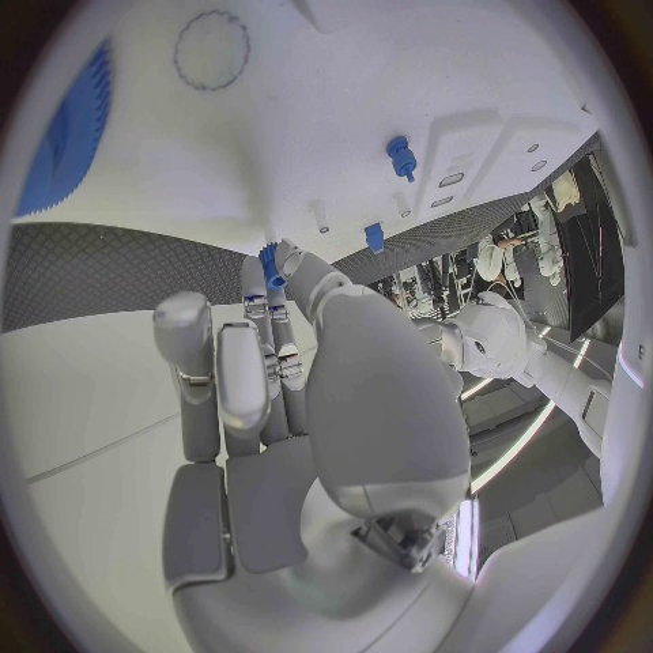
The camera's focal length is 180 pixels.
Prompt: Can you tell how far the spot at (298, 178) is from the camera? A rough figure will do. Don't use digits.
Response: Ten centimetres

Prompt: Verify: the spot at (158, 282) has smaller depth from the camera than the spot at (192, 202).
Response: No

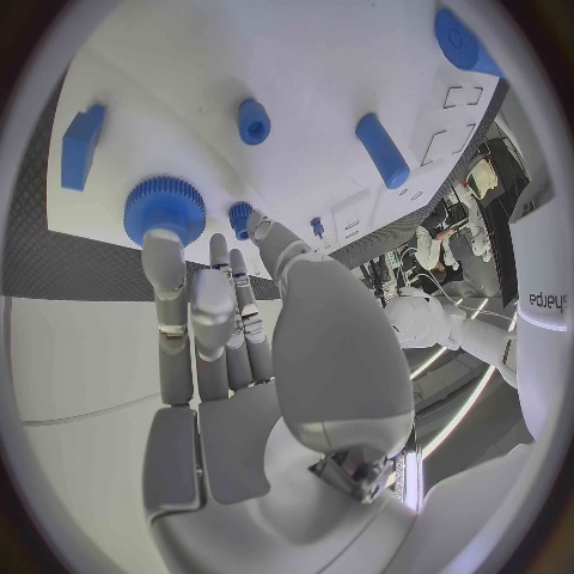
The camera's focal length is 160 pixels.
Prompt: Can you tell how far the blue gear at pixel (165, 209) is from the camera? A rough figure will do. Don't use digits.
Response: Nine centimetres

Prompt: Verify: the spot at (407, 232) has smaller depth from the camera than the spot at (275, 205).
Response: No

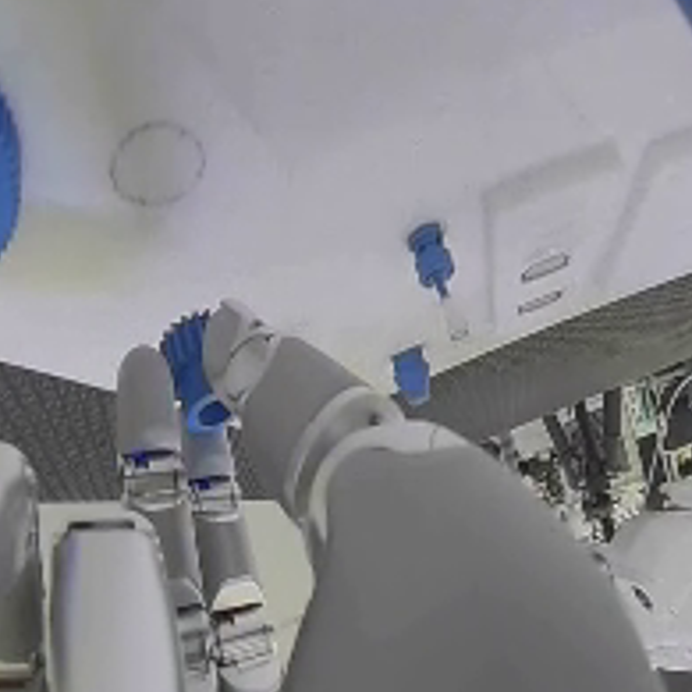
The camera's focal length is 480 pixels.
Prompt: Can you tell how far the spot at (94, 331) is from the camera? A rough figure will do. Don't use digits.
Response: Sixteen centimetres

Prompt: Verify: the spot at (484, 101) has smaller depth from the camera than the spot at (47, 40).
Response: No

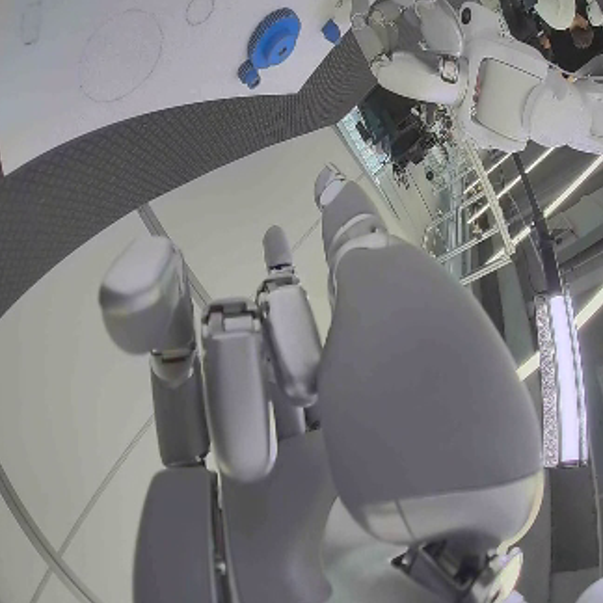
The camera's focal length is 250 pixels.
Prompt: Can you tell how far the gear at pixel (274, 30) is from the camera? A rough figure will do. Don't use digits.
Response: Twenty centimetres

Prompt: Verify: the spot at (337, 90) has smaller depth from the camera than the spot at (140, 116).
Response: No

